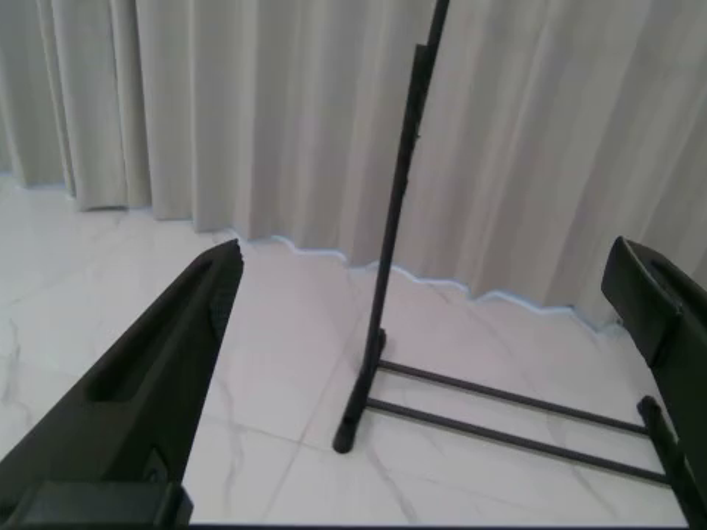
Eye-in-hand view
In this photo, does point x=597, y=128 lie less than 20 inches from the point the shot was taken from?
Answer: No
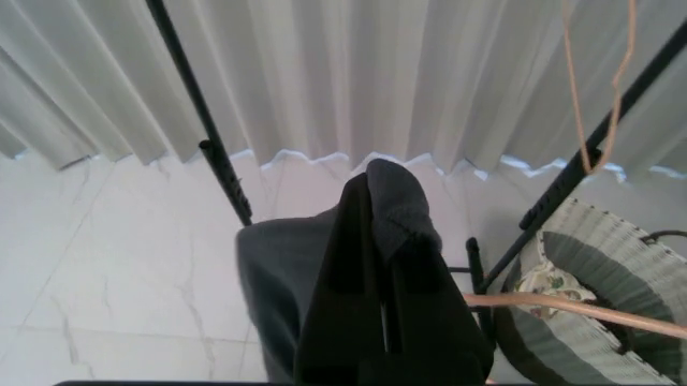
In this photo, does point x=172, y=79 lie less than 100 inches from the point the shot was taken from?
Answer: Yes
